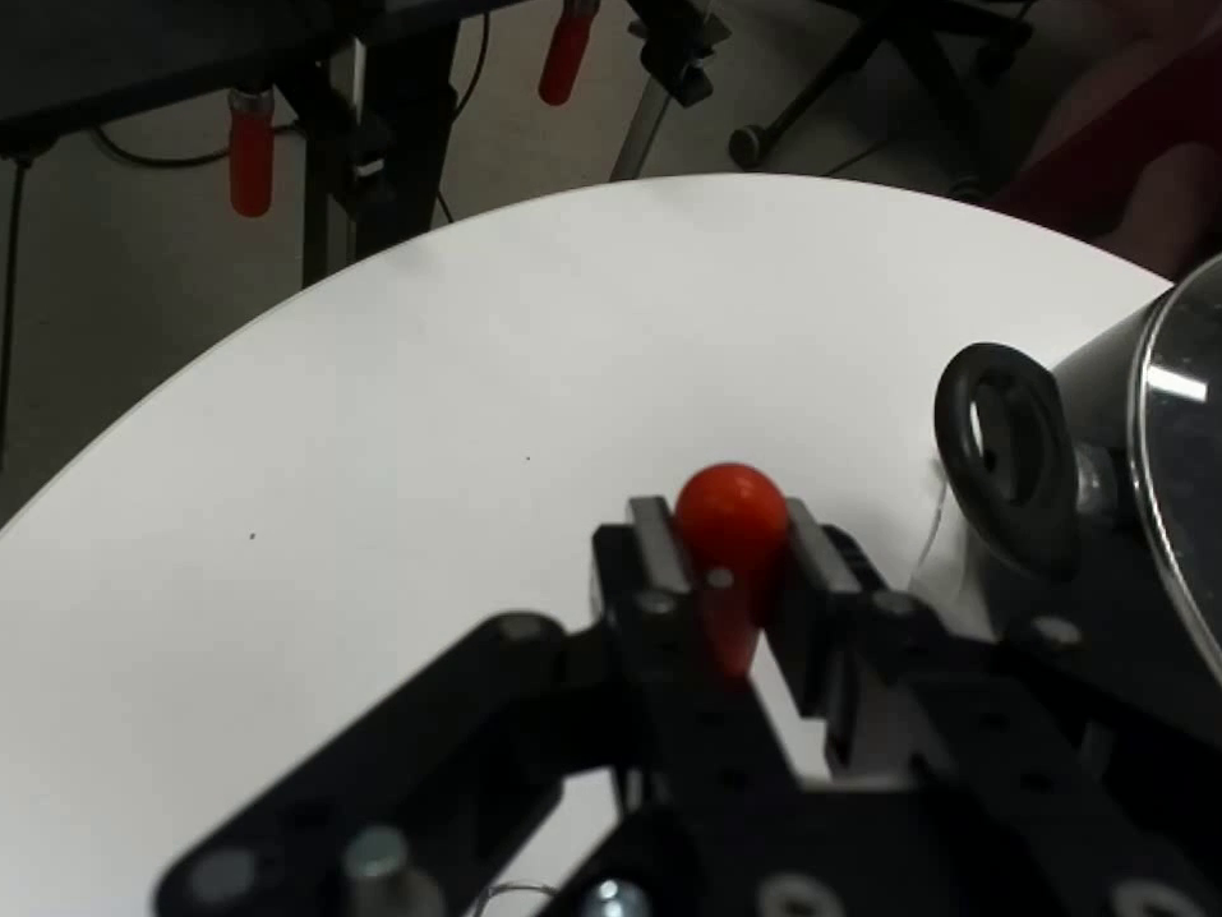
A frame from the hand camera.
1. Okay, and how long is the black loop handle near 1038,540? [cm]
7.9 cm.
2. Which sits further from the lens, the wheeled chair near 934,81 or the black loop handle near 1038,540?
The wheeled chair.
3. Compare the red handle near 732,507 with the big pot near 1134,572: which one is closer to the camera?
The red handle.
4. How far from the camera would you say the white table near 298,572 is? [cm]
34.5 cm.
